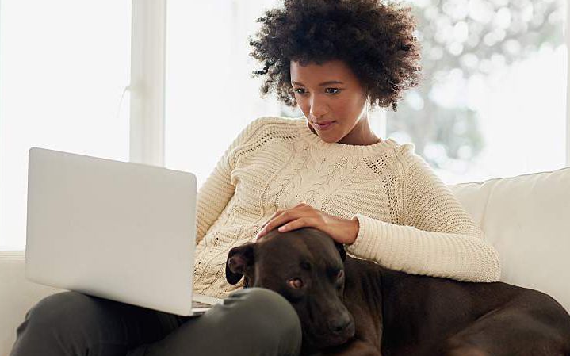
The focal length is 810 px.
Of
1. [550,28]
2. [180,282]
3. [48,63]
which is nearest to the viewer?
[180,282]

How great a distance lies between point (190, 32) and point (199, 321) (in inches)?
103

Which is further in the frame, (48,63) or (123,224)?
(48,63)

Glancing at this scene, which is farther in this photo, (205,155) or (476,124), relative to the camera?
(205,155)

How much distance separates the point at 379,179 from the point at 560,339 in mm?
691

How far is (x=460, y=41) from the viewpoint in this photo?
3393 mm

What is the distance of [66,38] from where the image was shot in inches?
147

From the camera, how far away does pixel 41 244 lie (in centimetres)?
166

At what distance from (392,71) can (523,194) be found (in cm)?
53

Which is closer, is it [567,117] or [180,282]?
[180,282]

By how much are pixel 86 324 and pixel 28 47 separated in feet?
7.73

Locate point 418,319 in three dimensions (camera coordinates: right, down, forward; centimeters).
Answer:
(31, 33, 191)

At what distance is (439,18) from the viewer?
346cm

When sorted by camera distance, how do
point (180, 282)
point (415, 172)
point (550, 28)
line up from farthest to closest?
point (550, 28)
point (415, 172)
point (180, 282)

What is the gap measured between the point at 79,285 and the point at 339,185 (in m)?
0.87

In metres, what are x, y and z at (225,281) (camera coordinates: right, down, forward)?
(-0.16, 0.27, 2.14)

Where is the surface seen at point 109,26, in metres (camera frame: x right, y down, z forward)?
(-0.81, -0.70, 3.79)

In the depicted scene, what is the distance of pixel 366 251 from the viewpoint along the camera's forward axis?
1926mm

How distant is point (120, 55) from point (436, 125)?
58.3 inches

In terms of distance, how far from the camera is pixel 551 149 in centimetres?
308

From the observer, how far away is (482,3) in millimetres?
3321

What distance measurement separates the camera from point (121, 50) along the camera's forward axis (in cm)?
379

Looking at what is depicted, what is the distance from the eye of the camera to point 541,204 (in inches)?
84.1
